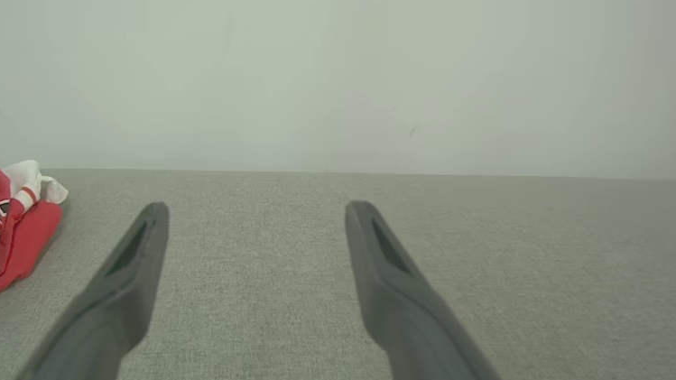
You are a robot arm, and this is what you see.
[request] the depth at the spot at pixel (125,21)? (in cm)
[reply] 52.6 cm
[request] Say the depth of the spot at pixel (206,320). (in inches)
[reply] 10.2 in
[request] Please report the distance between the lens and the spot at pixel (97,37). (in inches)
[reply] 20.6 in
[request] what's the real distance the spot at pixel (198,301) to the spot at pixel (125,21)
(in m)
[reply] 0.427 m
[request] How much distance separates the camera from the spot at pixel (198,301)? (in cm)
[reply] 27.2 cm
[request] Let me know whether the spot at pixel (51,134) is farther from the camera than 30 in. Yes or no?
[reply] no
